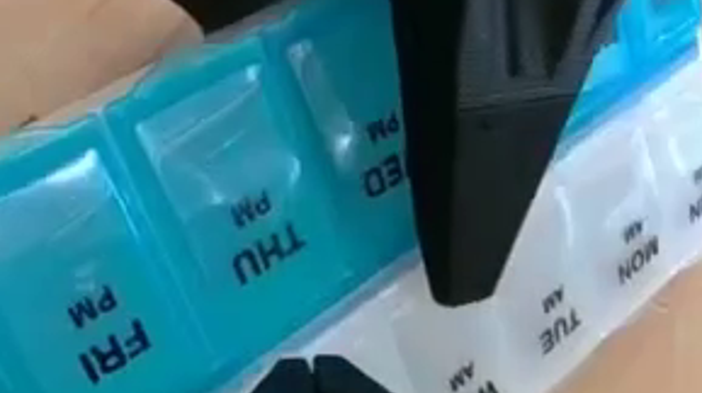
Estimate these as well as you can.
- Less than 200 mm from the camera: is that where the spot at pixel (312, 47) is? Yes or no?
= yes
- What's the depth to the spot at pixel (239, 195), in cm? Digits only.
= 11.3
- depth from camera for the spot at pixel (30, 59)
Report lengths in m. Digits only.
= 0.225
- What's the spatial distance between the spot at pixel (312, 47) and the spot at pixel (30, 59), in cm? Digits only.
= 13.7
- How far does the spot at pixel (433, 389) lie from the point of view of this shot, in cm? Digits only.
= 14.2
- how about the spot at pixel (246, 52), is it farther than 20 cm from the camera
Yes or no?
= no
